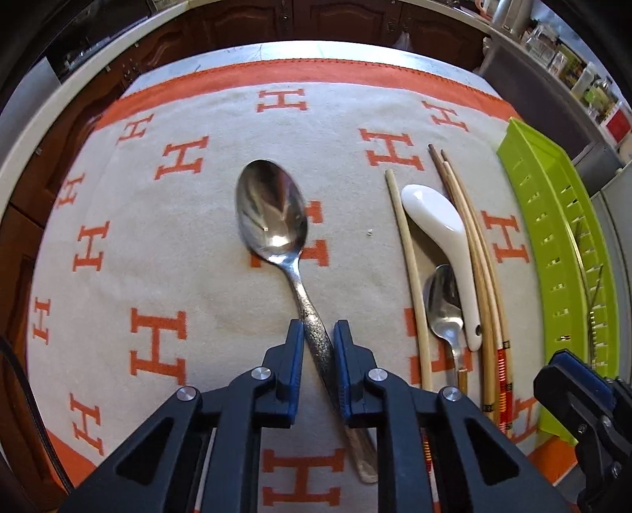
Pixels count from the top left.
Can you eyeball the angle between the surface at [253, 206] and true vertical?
72 deg.
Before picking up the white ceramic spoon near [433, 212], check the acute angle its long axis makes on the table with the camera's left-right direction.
66 deg.
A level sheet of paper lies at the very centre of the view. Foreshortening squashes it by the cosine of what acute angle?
21 deg.
